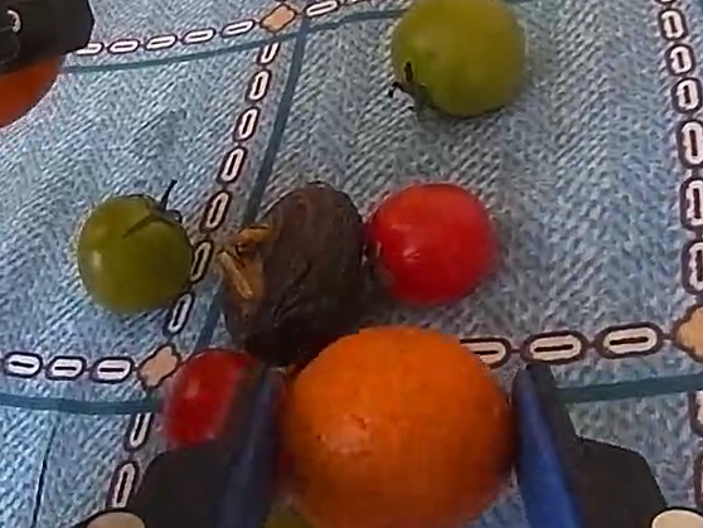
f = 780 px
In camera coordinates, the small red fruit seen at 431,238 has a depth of 6 in.
